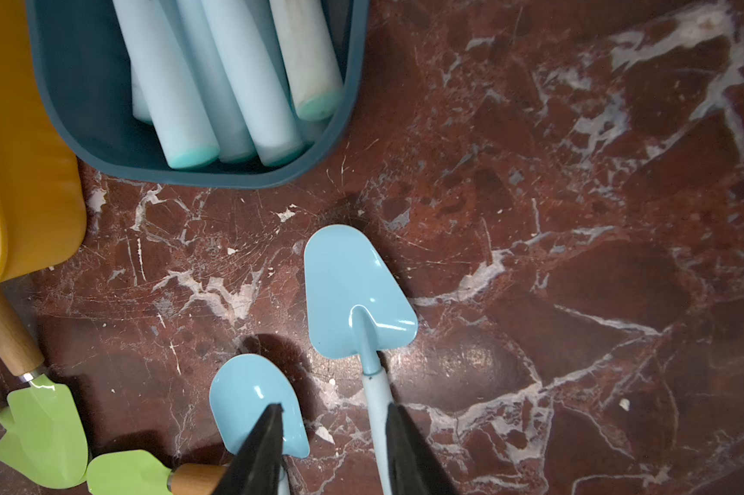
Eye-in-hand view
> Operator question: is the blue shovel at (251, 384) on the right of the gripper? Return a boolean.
False
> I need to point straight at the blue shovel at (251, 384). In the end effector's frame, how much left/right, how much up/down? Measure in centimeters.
6.4 cm left / 9.7 cm down
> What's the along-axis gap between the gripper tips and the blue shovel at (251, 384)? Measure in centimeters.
9.3 cm
